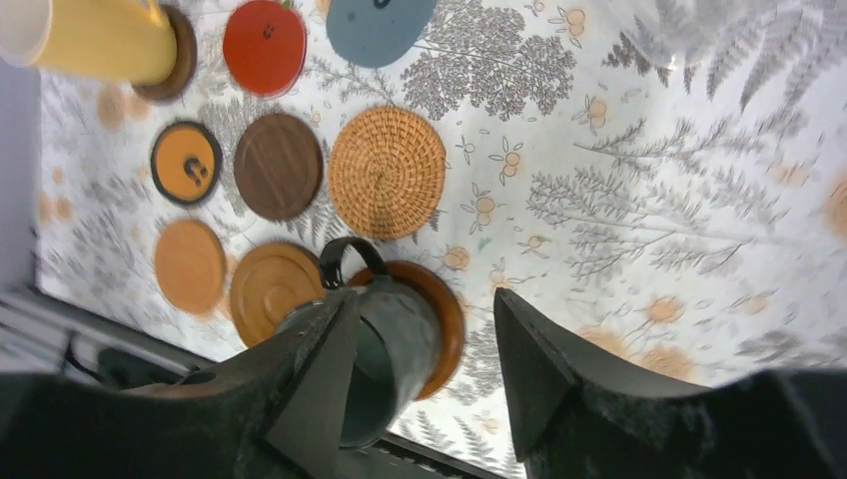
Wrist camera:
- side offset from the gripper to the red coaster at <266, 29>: Left 0.13 m.
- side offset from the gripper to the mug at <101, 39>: Left 0.25 m.
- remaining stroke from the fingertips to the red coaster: 0.28 m.
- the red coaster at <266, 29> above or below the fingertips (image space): Above.
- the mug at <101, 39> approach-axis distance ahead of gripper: 0.24 m.
